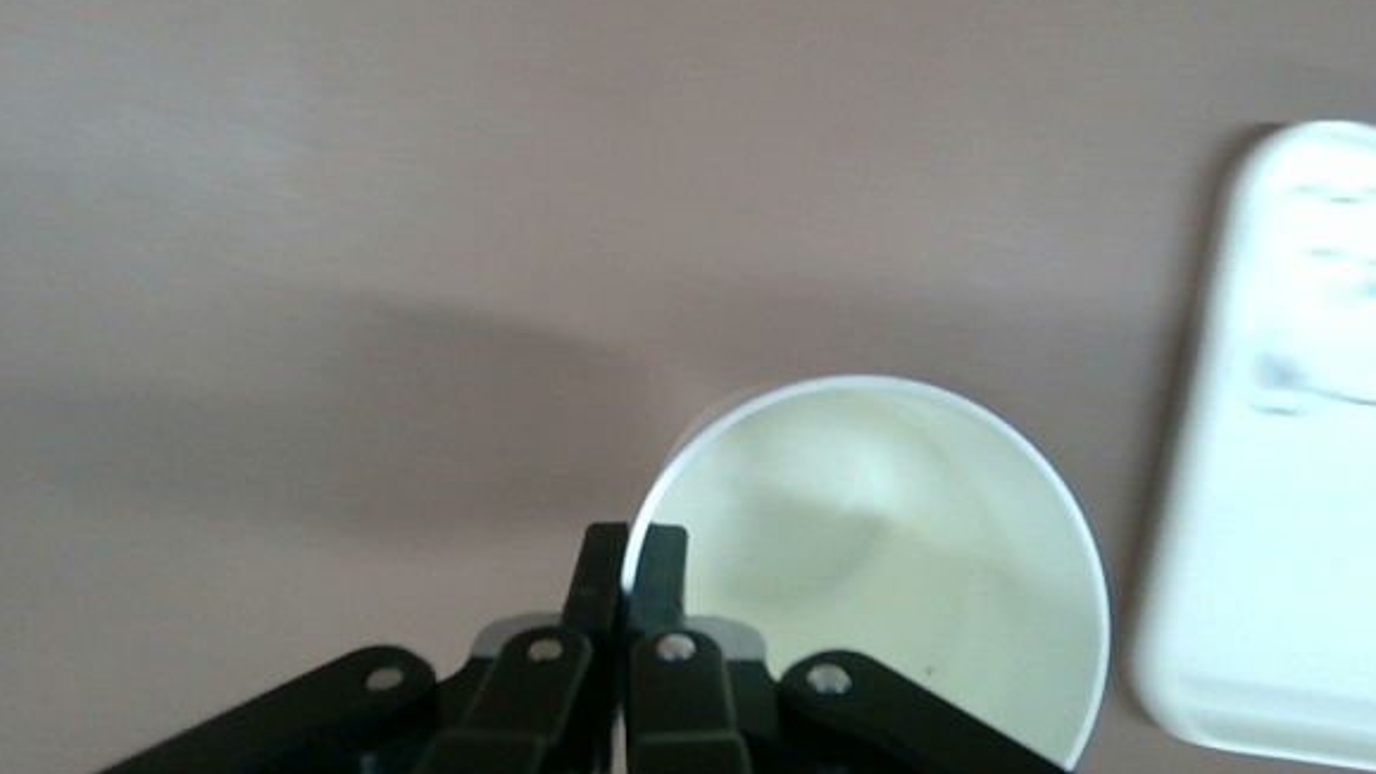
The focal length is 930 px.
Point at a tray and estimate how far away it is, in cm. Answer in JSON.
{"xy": [1315, 444], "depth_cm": 32.6}
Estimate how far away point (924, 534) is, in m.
0.20
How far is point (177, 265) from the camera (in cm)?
27.7
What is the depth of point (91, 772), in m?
0.28
